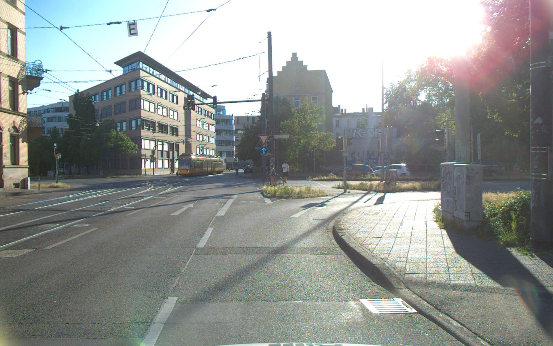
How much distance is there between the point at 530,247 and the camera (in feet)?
24.7

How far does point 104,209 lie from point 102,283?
11.5m

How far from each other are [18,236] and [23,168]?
25240 millimetres

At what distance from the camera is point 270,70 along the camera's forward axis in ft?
109

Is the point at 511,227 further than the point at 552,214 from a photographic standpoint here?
Yes

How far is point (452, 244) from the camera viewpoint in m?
8.27

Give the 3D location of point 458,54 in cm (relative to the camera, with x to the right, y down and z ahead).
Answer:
(488, -302, 1279)

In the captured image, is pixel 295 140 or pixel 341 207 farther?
pixel 295 140

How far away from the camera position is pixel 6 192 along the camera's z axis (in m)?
28.8

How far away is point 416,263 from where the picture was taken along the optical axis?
6.97m

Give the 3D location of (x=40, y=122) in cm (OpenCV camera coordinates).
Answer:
(-1766, -336, 3415)

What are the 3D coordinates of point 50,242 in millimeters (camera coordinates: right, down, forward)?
(-4748, 1419, 9574)

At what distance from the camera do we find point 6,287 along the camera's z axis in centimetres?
599

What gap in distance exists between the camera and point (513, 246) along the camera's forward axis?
7723 mm

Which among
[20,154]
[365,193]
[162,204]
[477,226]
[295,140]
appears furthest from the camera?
[295,140]

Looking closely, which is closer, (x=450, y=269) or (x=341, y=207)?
(x=450, y=269)

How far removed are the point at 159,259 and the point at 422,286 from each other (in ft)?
14.1

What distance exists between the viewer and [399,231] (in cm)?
1008

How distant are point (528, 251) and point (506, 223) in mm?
1908

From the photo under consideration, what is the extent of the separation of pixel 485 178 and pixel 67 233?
9.43 m

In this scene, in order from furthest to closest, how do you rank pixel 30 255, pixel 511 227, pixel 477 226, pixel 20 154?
pixel 20 154 → pixel 477 226 → pixel 511 227 → pixel 30 255

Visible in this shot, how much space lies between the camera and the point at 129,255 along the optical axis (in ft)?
26.8

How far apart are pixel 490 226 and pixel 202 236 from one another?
241 inches
